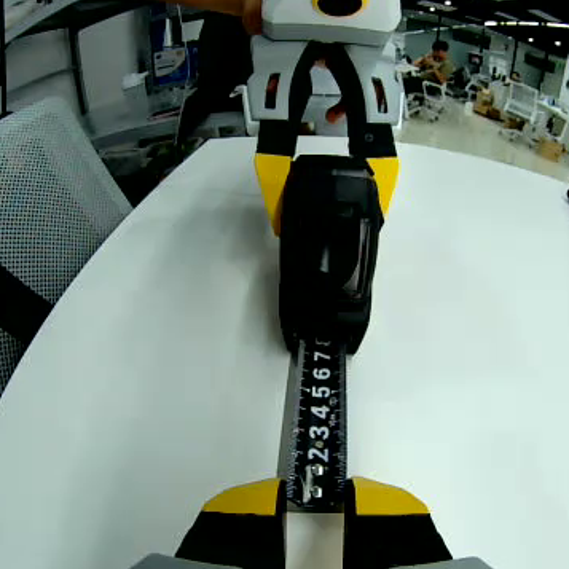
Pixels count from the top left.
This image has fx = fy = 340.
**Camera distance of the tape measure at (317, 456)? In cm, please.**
12.5 cm

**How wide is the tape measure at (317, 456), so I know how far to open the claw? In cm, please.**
2.2 cm

